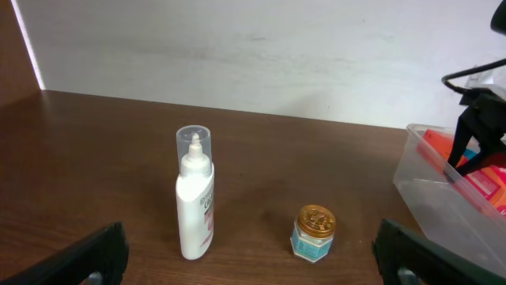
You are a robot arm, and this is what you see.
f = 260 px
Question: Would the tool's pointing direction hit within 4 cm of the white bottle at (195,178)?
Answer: no

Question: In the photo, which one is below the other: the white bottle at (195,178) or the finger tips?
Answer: the finger tips

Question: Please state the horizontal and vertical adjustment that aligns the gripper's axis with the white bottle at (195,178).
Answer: 5.1 cm left; 5.5 cm down

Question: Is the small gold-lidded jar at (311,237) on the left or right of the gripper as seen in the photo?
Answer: right

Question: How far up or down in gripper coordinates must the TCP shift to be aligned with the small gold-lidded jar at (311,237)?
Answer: 13.1 cm down

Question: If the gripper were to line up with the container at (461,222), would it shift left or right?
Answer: right

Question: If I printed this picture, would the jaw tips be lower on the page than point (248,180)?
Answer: yes

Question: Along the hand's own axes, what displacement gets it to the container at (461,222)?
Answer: 22.6 cm right; 12.6 cm down; 14.0 cm forward

